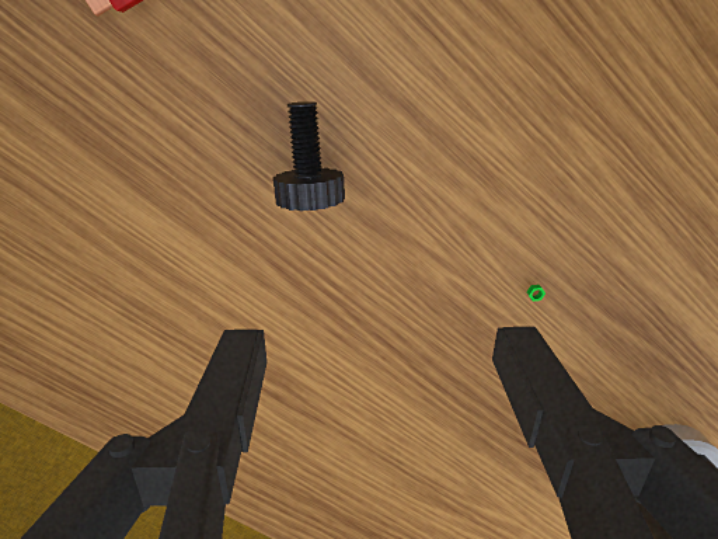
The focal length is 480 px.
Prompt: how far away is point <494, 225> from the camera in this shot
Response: 29.9 cm

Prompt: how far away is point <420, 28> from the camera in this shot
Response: 25.2 cm

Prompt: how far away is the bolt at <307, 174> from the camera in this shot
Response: 25.5 cm

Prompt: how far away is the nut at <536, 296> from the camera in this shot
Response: 32.0 cm

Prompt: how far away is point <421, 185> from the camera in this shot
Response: 28.6 cm

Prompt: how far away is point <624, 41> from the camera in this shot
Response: 26.1 cm

